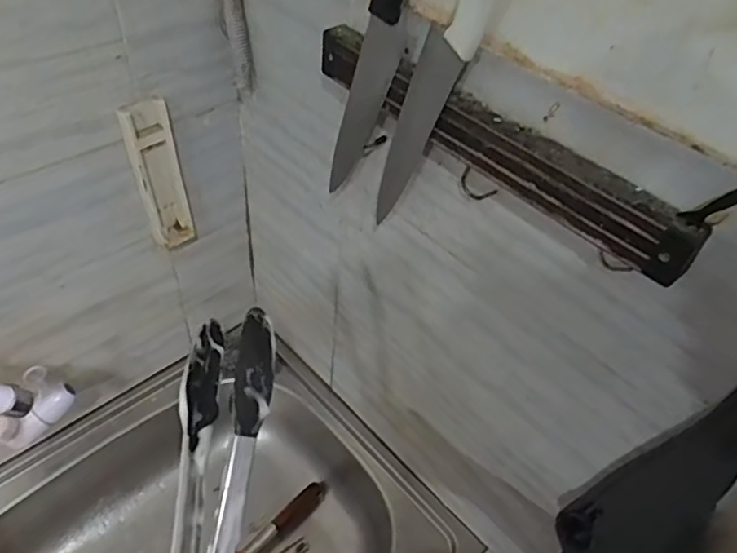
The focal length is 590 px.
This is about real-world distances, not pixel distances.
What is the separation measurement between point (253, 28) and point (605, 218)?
0.41 metres

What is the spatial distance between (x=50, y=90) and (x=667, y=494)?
0.63m

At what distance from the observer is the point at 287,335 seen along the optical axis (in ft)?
2.98

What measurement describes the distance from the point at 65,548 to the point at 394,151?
70.7cm

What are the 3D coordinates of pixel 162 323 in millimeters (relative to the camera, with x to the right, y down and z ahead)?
(-287, 65, 821)

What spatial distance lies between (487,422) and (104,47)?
1.742ft

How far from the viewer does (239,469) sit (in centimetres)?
37.5

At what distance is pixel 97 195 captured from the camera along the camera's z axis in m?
0.64

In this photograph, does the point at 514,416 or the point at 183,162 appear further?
the point at 183,162

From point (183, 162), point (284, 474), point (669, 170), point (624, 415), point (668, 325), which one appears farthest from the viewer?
point (284, 474)

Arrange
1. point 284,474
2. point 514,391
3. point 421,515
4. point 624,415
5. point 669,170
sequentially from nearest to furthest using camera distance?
point 669,170, point 624,415, point 514,391, point 421,515, point 284,474

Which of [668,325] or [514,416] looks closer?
[668,325]

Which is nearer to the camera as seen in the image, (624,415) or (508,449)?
(624,415)

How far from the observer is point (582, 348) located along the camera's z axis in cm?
47.2

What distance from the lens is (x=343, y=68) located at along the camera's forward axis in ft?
1.64

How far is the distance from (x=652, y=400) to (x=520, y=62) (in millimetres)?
267

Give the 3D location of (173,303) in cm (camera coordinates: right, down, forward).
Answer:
(-27.0, 3.8, 81.4)

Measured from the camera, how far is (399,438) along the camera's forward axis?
0.78m

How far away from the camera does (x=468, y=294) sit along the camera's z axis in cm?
54.9

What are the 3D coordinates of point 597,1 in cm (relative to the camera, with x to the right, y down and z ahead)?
(13.3, -16.0, 34.2)

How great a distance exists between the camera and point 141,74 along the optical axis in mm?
588

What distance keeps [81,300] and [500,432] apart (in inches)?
20.10

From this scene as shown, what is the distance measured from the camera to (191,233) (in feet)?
2.43
